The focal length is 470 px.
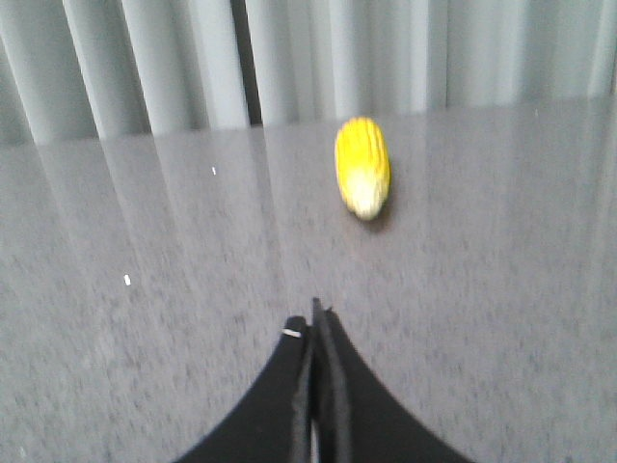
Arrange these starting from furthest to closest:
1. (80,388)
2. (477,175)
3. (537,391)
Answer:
(477,175), (80,388), (537,391)

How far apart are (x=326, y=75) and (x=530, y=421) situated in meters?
0.585

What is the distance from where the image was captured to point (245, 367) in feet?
0.809

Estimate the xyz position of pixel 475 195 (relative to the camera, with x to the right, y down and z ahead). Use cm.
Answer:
(14.9, -2.2, 41.7)

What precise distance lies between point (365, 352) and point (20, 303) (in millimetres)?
238

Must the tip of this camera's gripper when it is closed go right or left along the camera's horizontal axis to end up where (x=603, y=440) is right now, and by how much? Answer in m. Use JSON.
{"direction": "right", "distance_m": 0.115}

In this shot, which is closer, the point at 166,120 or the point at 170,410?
the point at 170,410

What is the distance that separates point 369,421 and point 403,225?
0.316 metres

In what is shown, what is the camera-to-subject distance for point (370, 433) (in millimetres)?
67

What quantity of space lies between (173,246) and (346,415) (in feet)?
1.085

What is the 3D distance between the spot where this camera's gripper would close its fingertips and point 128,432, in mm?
145

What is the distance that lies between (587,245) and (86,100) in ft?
2.348

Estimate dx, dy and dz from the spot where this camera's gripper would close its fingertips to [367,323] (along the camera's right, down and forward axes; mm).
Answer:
(32, 27, 153)

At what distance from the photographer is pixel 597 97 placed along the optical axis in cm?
69.1

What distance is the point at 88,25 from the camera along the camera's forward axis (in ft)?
2.239

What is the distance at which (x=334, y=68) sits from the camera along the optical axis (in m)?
0.689

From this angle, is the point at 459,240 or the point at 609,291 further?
the point at 459,240

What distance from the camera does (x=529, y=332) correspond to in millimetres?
251

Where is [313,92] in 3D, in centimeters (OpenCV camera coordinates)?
(1.3, -19.5, 72.5)

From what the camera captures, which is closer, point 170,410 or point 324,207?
point 170,410

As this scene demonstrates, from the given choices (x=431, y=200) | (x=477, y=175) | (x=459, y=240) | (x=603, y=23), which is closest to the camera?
(x=459, y=240)

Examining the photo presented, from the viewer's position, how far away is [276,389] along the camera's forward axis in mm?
80

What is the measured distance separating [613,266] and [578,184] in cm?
14.2

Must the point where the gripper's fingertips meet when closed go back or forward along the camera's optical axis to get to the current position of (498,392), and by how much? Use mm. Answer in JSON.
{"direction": "forward", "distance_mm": 100}

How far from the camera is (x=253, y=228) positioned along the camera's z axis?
1.309 feet

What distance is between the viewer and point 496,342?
0.245 meters

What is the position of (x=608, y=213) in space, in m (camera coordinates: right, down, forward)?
(0.229, -0.005, 0.362)
